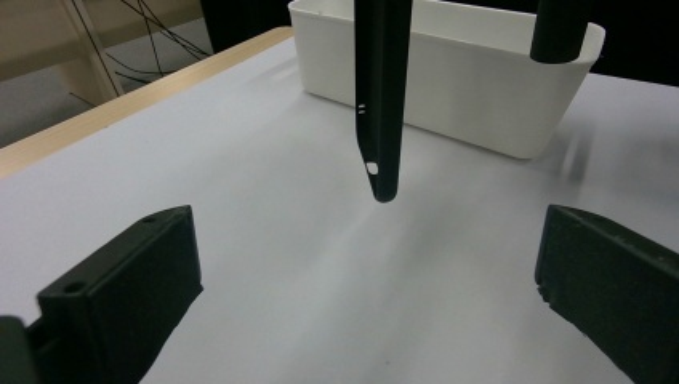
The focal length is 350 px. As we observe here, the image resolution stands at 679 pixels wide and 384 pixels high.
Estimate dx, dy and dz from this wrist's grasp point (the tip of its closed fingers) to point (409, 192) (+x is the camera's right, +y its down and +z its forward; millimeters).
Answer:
(48, -6, 175)

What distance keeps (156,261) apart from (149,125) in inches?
13.55

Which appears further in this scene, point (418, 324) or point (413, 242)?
point (413, 242)

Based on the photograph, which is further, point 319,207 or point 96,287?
point 319,207

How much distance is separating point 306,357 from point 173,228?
14.0cm

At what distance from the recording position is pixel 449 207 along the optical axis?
10.85 inches

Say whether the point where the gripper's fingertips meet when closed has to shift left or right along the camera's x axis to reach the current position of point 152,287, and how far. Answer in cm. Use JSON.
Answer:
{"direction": "left", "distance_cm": 4.9}

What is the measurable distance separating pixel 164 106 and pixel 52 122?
1.67m

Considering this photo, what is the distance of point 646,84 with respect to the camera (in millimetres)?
430

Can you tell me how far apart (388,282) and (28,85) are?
2444 millimetres

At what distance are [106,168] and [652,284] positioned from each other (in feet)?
1.20

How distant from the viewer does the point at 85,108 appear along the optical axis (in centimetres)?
168.7

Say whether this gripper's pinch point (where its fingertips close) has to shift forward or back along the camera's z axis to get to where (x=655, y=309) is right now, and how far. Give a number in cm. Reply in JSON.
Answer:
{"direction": "back", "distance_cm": 5.0}

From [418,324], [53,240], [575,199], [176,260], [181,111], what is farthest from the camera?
[181,111]

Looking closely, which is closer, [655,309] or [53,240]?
[655,309]

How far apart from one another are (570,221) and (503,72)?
0.748ft

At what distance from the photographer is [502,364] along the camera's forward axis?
187 millimetres

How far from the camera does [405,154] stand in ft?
1.07

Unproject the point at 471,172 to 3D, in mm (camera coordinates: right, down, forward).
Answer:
(118, -17, 306)

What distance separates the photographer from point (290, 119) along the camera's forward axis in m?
0.37

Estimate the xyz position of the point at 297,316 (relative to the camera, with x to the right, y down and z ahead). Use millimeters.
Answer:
(-24, 75, 207)

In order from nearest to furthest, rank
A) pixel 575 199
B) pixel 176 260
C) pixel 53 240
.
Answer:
pixel 176 260 → pixel 53 240 → pixel 575 199

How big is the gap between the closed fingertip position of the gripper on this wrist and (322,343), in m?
0.12

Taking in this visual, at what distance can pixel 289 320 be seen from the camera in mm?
205

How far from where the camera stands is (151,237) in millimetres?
72

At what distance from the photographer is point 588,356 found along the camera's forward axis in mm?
190

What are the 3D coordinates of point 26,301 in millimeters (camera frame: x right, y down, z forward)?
(-193, 68, 213)
